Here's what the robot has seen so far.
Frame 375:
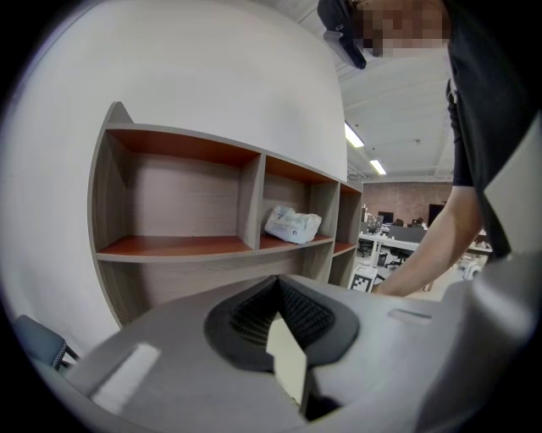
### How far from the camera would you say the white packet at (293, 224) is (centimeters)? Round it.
34

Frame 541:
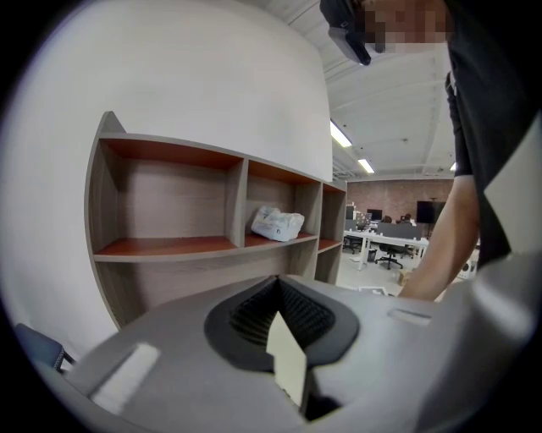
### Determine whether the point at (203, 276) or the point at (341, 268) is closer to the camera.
point at (203, 276)

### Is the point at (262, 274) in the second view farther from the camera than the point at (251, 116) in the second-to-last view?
Yes.

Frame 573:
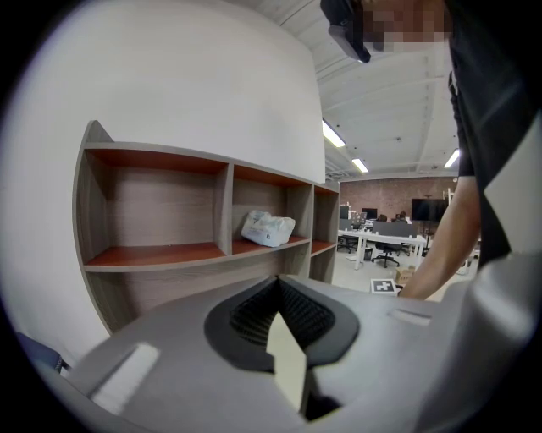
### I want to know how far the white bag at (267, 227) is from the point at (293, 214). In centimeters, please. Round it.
20

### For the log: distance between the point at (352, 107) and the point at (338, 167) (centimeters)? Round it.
275

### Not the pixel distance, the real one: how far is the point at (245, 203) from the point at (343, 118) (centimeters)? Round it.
263

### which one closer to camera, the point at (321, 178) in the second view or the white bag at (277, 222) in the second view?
white bag at (277, 222) in the second view

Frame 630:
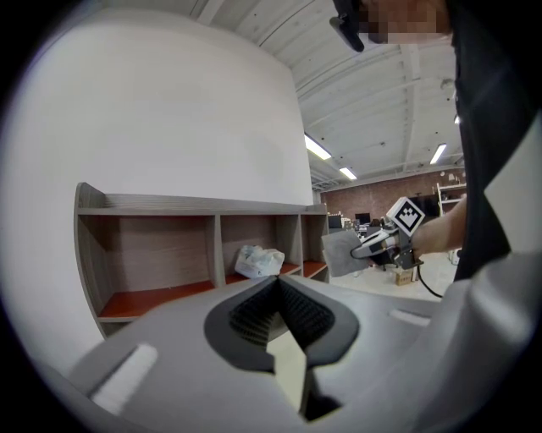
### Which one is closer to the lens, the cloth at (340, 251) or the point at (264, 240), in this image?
cloth at (340, 251)

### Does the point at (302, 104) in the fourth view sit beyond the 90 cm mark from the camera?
Yes.

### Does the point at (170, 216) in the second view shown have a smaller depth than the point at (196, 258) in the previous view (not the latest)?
No.

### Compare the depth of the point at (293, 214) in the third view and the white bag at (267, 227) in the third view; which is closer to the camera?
white bag at (267, 227) in the third view

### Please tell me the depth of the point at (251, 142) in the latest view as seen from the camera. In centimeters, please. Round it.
50

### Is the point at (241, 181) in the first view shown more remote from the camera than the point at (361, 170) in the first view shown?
No.

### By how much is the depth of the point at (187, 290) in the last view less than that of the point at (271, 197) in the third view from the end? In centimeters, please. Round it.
20

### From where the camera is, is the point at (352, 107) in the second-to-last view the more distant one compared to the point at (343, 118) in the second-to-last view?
No.

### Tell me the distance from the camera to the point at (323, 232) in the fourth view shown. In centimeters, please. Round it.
67

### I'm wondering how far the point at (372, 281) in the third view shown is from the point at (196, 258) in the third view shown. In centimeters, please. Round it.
43

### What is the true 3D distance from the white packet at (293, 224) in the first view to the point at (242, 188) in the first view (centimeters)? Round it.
17

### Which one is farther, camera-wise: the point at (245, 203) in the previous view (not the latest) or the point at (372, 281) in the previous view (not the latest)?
point at (245, 203) in the previous view (not the latest)

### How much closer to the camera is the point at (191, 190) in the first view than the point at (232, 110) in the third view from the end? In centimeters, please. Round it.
6

